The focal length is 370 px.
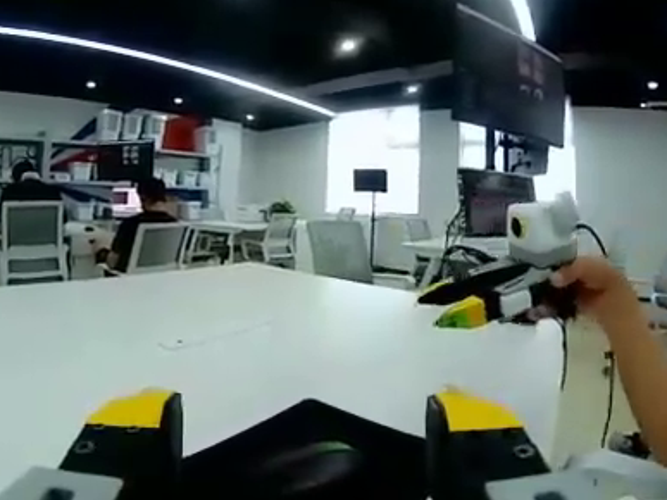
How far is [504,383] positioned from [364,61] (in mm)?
4322

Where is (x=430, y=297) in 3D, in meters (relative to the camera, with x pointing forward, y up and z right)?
(0.414, -0.056, 0.113)

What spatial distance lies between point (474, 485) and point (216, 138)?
6.17 m

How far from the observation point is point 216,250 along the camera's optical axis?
4507 millimetres

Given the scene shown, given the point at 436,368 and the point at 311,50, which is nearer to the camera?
the point at 436,368

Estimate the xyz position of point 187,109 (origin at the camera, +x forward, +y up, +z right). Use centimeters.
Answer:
(529.5, 229.3, -239.3)

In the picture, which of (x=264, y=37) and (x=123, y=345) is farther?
(x=264, y=37)

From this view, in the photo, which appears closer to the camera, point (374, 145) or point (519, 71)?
point (519, 71)

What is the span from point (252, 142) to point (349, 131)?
1.82 m

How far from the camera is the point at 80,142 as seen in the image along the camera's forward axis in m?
3.96

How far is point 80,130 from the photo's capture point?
13.426 feet

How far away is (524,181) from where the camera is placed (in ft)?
3.72

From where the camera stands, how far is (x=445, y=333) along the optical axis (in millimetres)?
720

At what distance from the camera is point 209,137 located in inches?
216.47

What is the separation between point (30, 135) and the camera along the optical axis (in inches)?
134.03

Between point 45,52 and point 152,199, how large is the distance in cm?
323.2

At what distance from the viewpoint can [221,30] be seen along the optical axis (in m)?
3.16

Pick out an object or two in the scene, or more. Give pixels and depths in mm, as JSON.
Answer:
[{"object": "white desk", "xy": [92, 356], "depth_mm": 467}, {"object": "black mouse", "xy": [309, 462], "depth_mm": 285}]
